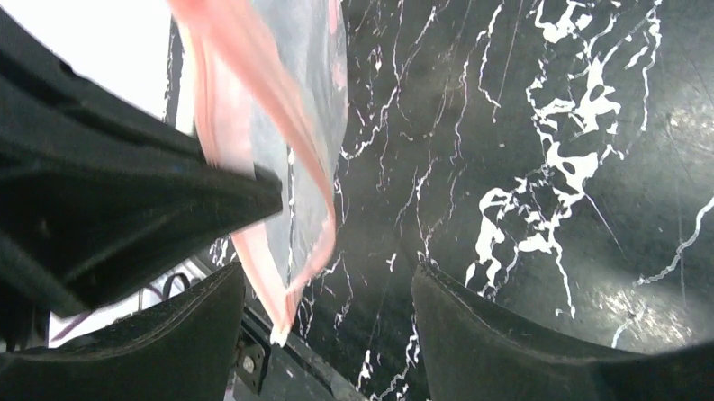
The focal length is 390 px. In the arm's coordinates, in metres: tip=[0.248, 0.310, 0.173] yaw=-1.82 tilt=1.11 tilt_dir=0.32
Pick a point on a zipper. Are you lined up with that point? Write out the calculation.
Zipper: pixel (261, 262)
Where the gripper would land if lowered straight down: (503, 244)
Error right in the picture ≈ -0.046 m
Error up in the picture ≈ -0.001 m
Picture right, in the arm's axes = (cos(yaw), sin(yaw)) = (cos(-1.82), sin(-1.82)) = (-0.247, -0.969)
Picture up, in the arm's axes = (-sin(yaw), cos(yaw)) = (0.969, -0.247)
Move = error right × picture right + error up × picture up = -0.046 × (-0.247, -0.969) + (-0.001) × (0.969, -0.247) = (0.010, 0.045) m
New position = tip + move = (0.248, 0.310) + (0.010, 0.045) = (0.258, 0.355) m
Length of the move = √(0.010² + 0.045²) = 0.046 m
Lined up (within 0.02 m)? 0.046 ≥ 0.02, so no
